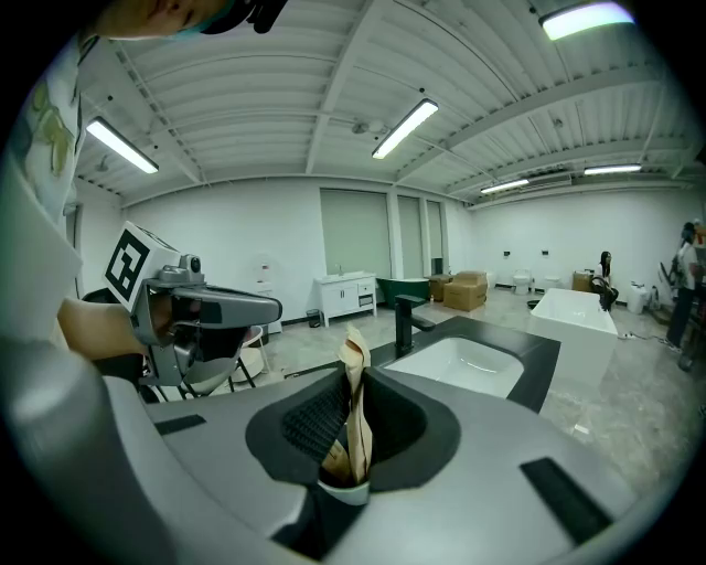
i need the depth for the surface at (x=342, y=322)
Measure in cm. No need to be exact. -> 316 centimeters
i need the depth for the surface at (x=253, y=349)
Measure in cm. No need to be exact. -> 175 centimeters
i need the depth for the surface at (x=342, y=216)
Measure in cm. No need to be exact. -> 347 centimeters
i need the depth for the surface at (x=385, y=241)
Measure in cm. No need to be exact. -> 398 centimeters
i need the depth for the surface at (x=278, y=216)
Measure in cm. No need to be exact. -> 292 centimeters
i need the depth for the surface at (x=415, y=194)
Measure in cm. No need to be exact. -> 410 centimeters
